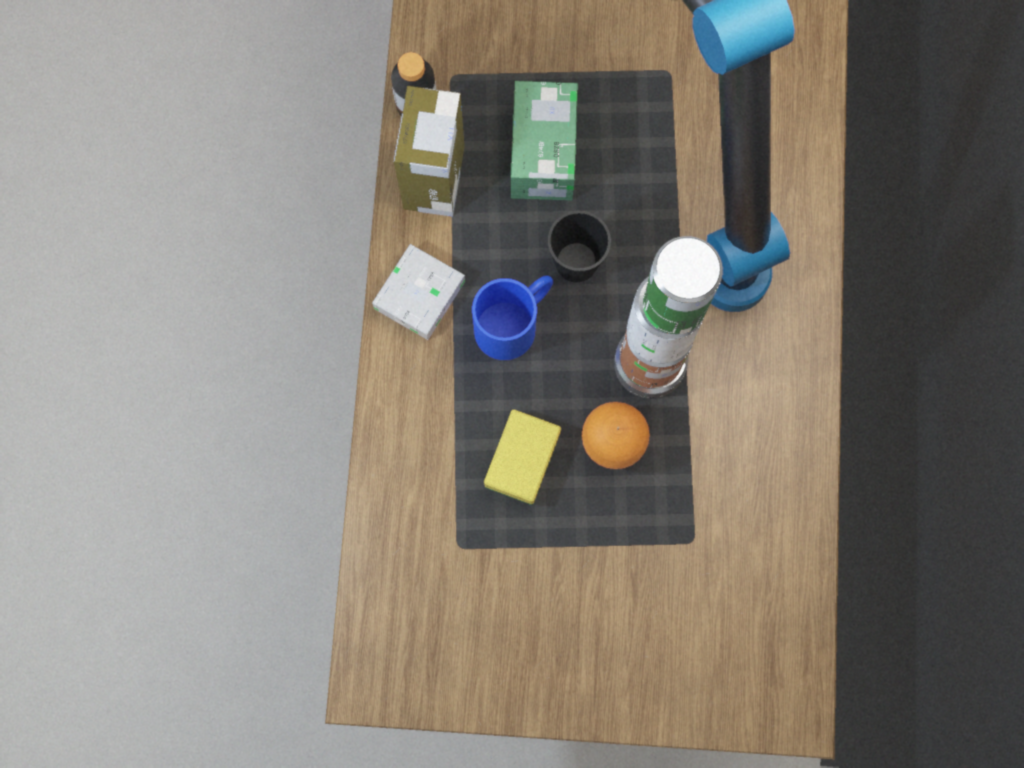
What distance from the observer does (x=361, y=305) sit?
8.088ft

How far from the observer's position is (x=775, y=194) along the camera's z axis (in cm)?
184.1

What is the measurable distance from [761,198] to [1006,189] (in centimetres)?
24.9

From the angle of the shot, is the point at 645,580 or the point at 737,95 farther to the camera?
the point at 645,580

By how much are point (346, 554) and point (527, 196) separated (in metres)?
0.48

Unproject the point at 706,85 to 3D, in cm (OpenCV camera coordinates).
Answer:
(24.2, -37.1, 187.4)

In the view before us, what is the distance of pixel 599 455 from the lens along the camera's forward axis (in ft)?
5.61

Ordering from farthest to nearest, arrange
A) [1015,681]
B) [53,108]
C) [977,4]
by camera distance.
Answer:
[53,108] > [977,4] > [1015,681]

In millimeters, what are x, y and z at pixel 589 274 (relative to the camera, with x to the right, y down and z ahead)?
(91, -129, 1777)

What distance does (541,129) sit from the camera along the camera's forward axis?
70.22 inches

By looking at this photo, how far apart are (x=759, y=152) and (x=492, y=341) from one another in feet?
1.26

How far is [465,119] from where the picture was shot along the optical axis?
73.35 inches

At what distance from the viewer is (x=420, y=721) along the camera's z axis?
1.70m

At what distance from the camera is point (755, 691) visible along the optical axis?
1704mm

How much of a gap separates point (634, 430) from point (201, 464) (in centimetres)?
94.8

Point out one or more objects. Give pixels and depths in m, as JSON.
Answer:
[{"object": "cup", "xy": [578, 245], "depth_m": 1.821}, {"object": "box", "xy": [544, 140], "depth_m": 1.780}]

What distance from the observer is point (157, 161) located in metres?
2.52

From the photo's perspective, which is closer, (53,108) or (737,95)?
(737,95)
